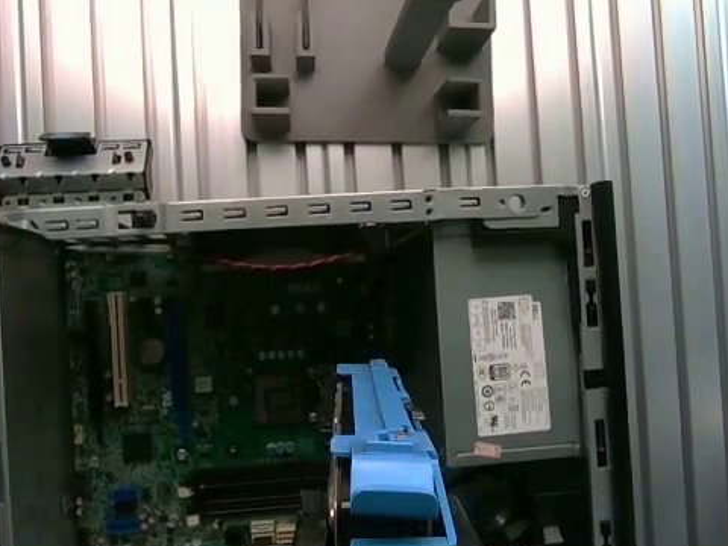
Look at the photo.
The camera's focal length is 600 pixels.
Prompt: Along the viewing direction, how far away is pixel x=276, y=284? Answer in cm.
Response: Approximately 46.7 centimeters.

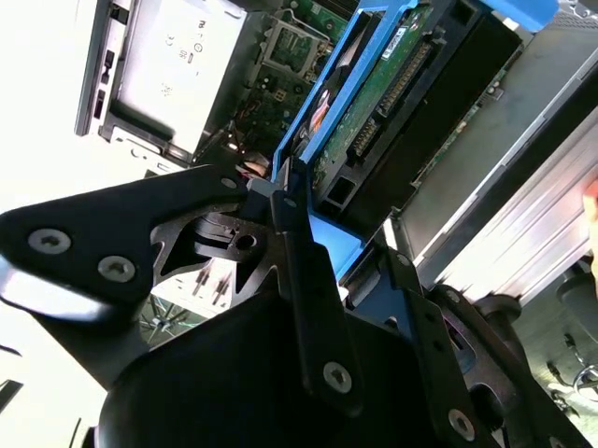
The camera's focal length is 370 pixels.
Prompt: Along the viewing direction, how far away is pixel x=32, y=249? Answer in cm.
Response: Approximately 6.4 centimeters.

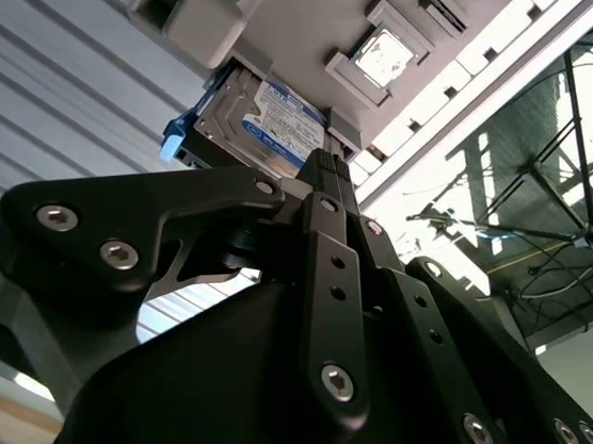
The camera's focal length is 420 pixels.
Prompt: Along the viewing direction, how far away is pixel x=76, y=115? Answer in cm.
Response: Approximately 37.9 centimeters.

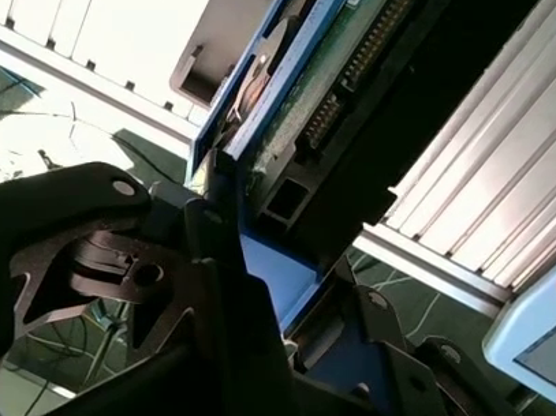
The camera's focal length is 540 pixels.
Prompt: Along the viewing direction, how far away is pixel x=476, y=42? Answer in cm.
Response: Approximately 11.9 centimeters.

